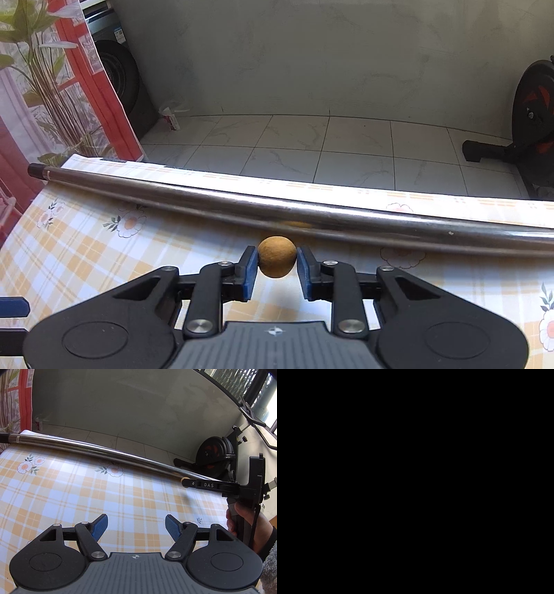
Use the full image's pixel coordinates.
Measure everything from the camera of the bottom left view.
How far is the exercise bike at (x=216, y=455) located from the pole at (x=103, y=453)? No need to be exact. Write numbers in words.
=> Forty-six inches.
How much farther away does the exercise bike at (x=216, y=455) sit than the checked tablecloth at (x=86, y=494)? No need to be exact. Write numbers in words.
=> Thirty-two inches.
Could you check if the pole at (x=103, y=453) is closer to the camera than 6 inches?
=> No.
In three-dimensional space, how far apart are the point at (x=98, y=400) and the checked tablecloth at (x=86, y=494)? No need to be exact. Write numbers in words.
=> Forty-five inches.
